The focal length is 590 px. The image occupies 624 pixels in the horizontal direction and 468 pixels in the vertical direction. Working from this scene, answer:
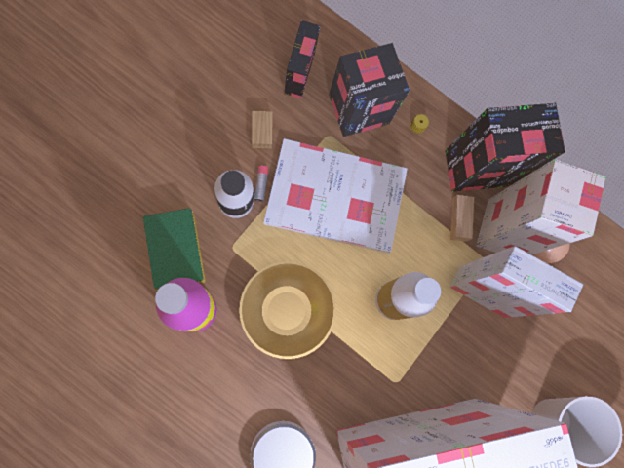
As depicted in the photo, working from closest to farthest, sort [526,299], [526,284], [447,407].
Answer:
[526,284], [526,299], [447,407]

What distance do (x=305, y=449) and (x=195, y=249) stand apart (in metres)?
0.299

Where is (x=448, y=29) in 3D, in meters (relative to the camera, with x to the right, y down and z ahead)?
(0.417, -0.621, 1.785)

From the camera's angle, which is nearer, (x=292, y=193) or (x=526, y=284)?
(x=526, y=284)

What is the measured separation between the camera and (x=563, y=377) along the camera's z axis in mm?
841

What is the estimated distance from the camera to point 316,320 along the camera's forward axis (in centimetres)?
81.1

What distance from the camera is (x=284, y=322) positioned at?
2.667ft

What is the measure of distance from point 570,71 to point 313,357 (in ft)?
4.689

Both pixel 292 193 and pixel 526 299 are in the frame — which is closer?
pixel 526 299

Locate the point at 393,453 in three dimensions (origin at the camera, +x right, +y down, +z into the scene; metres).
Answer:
(0.083, 0.224, 0.598)

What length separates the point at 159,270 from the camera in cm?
77.7

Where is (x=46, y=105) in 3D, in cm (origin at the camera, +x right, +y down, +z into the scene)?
(-38.1, -18.4, 84.2)

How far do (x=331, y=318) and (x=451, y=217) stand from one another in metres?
0.238

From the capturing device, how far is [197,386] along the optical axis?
2.600 feet

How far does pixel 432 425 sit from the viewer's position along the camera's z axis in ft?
2.291

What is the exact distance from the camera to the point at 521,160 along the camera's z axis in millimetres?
737

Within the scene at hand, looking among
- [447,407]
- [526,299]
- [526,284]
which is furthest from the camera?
[447,407]

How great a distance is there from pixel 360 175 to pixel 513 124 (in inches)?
8.87

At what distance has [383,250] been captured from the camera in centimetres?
83.5

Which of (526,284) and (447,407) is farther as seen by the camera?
(447,407)

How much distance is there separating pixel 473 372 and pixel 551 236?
23.3 cm

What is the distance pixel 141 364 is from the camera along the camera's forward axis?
2.595ft

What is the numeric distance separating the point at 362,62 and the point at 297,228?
0.240m
